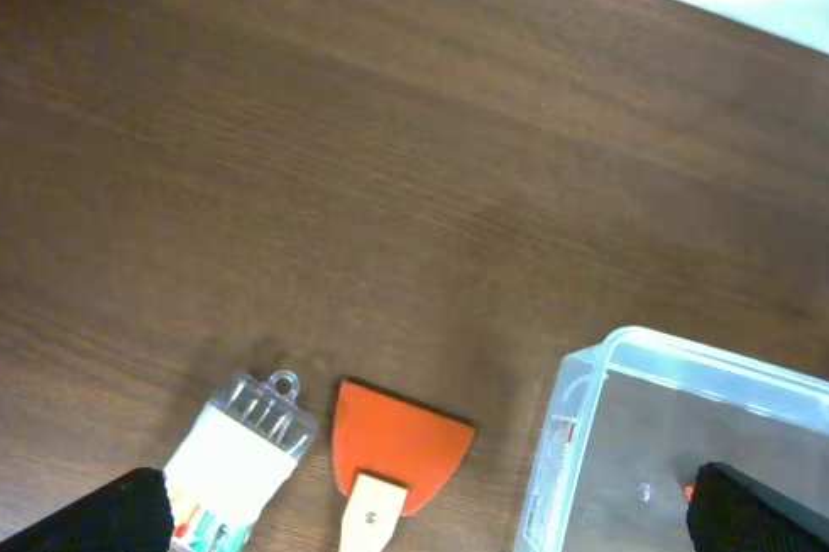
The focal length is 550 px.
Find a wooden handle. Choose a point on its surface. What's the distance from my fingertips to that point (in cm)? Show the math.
Where the fingertips would meet: at (429, 495), depth ≈ 9.5 cm
Wooden handle: at (374, 505), depth ≈ 35.5 cm
Forward = object depth - fingertip depth = 35.5 - 9.5 = 26.0 cm
Right of the fingertips ≈ -3.8 cm
Down from the fingertips ≈ 9.8 cm
Total distance = sqrt(forward^2 + right^2 + down^2) = sqrt(26.0^2 + (-3.8)^2 + 9.8^2) = 28.0 cm
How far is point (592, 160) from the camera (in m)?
0.427
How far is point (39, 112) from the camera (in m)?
0.384
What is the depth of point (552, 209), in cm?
41.7
